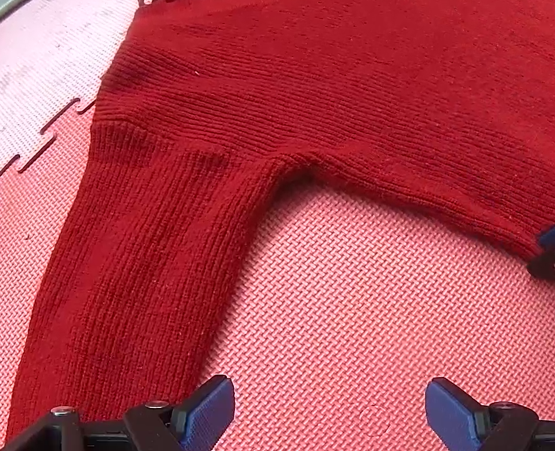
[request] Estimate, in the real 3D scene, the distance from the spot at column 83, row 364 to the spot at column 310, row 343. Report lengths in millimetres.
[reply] Approx. 159 millimetres.
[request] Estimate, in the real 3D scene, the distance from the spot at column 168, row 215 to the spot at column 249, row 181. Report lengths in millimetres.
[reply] Approx. 65 millimetres.
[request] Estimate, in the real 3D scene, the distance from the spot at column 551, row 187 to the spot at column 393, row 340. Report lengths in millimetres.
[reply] Approx. 186 millimetres.
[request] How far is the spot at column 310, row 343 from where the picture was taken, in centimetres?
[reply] Approx. 28.0 centimetres.
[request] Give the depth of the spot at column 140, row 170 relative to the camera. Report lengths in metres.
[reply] Approx. 0.334 metres.
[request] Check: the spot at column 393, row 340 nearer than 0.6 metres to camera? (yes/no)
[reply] Yes.
